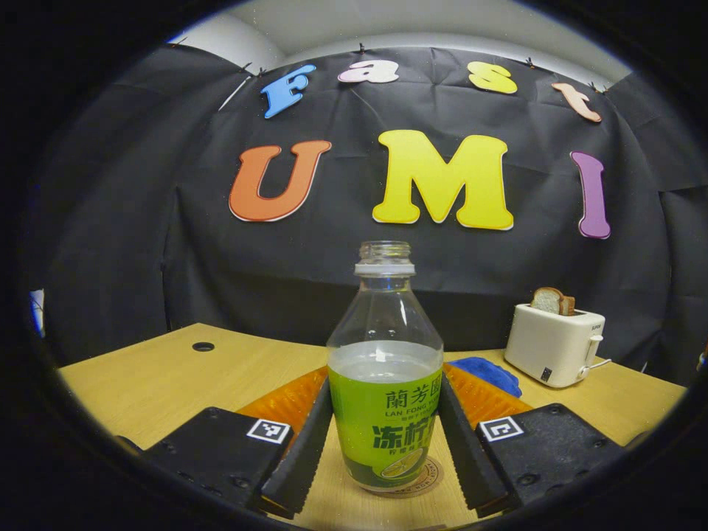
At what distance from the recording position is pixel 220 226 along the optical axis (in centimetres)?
56.1

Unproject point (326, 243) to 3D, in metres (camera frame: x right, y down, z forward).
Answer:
(-0.060, -0.053, 0.505)

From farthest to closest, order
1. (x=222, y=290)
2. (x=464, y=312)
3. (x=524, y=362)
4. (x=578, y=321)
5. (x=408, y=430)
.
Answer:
(x=222, y=290) > (x=464, y=312) > (x=524, y=362) > (x=578, y=321) > (x=408, y=430)

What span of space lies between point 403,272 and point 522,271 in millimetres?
485

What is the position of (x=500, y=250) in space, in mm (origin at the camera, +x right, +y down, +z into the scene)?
(313, -39, 436)

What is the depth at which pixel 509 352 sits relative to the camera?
0.382 metres

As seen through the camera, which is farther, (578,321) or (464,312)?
(464,312)

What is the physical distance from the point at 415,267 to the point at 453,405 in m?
0.402

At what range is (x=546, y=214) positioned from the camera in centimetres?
41.2

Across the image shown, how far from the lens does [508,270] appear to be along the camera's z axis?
430 millimetres

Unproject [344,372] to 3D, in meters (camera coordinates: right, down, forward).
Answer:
(-0.005, 0.049, 0.087)

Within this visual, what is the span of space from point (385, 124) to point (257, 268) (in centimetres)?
52.2

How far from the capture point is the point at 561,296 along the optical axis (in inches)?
12.08

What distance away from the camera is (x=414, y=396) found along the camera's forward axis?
0.077 meters

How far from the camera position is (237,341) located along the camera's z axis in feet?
1.583

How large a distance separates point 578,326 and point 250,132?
38.80 inches

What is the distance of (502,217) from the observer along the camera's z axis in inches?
17.21

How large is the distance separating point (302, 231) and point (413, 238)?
0.246 metres

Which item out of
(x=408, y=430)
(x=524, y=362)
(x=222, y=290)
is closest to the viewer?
(x=408, y=430)

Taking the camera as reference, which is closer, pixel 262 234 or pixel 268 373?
pixel 268 373

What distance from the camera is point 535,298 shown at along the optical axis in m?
0.371

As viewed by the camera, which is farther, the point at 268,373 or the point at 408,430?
the point at 268,373

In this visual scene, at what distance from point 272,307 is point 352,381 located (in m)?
0.497
